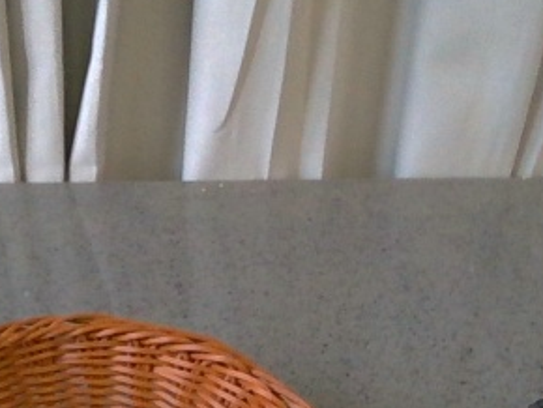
Work out which of the surface at x=431, y=43 and the surface at x=487, y=294 is closer to the camera.
A. the surface at x=431, y=43 B. the surface at x=487, y=294
=> B.
Which has the larger depth value, the surface at x=268, y=173 or the surface at x=257, y=294?
A. the surface at x=268, y=173 B. the surface at x=257, y=294
=> A.
Between the surface at x=379, y=292 and the surface at x=268, y=173, what's the distance?
A. 17.4 centimeters B. 9.1 centimeters C. 33.0 centimeters
=> A.
The surface at x=405, y=70: how much farther than the surface at x=379, y=292?
A. 11.5 centimeters B. 22.9 centimeters
=> A.
How far does the surface at x=233, y=17 lie from the point of view of this shot?
A. 100.9 centimeters B. 32.1 centimeters C. 56.9 centimeters D. 179.0 centimeters
=> C.
Determine the distance from the surface at x=233, y=17 to the surface at x=487, y=294.
A. 27.1 centimeters B. 53.6 centimeters
=> A.
